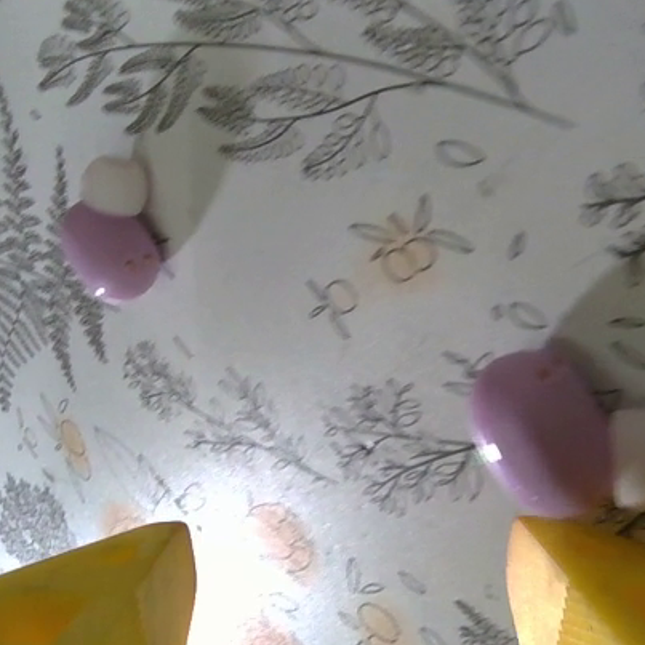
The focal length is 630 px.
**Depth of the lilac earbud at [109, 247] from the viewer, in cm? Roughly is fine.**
Roughly 12cm

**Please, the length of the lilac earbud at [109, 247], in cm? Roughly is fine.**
Roughly 3cm

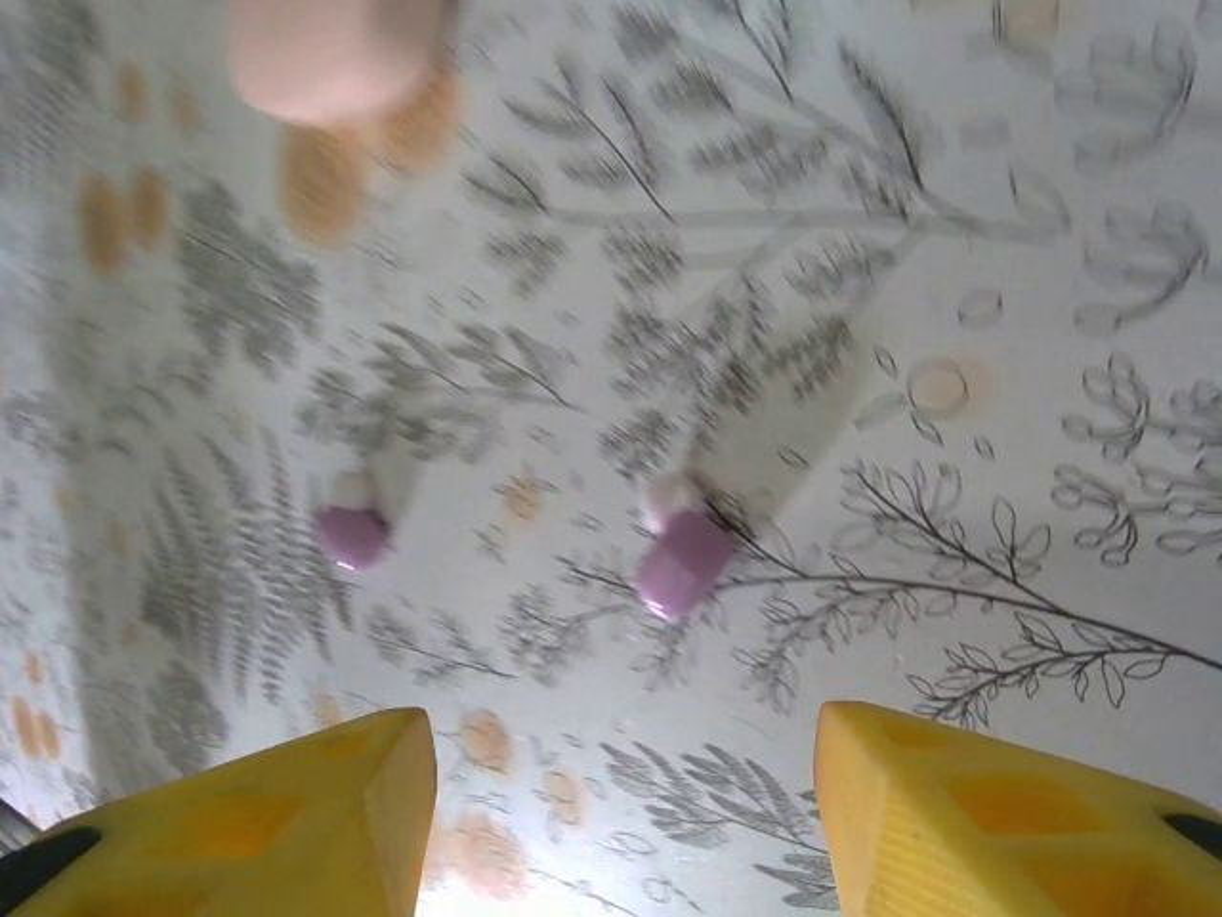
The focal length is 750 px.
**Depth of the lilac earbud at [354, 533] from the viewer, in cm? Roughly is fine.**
Roughly 20cm

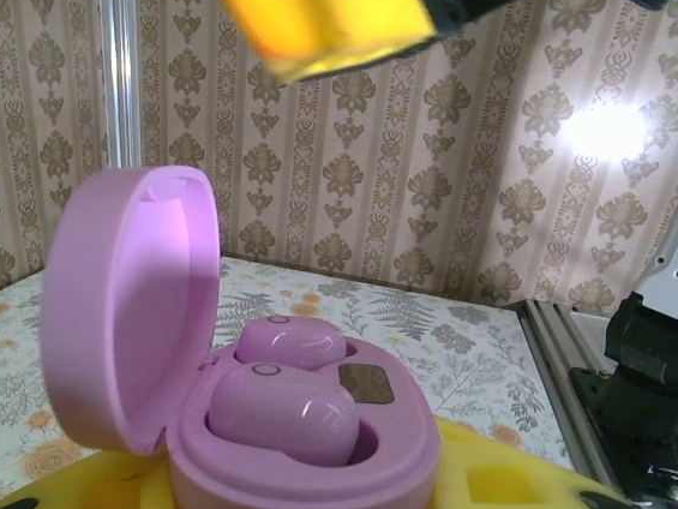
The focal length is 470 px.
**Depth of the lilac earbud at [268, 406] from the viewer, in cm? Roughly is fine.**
Roughly 6cm

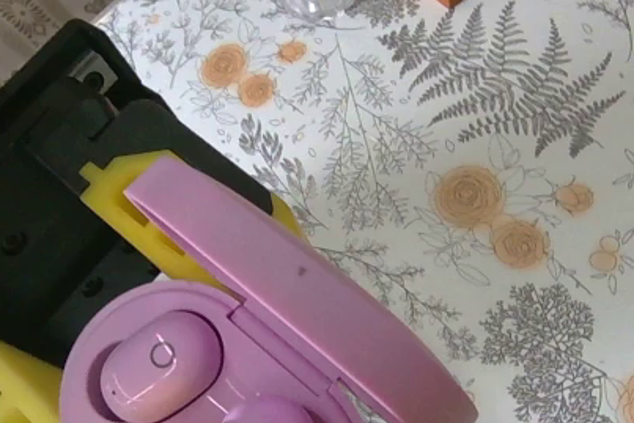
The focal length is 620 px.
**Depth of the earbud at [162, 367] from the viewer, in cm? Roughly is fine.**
Roughly 10cm

